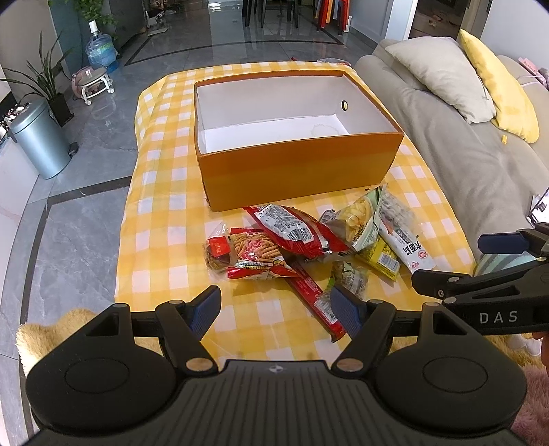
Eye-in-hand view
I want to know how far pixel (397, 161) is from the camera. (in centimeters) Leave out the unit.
45.3
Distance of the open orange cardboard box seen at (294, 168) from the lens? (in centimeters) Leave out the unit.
33.7
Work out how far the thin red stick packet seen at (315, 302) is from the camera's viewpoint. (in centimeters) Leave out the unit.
29.7
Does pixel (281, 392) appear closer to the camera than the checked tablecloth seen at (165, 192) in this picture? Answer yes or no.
Yes
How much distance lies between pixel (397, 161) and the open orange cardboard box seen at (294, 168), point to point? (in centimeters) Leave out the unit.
25.0
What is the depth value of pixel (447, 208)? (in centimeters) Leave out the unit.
40.3
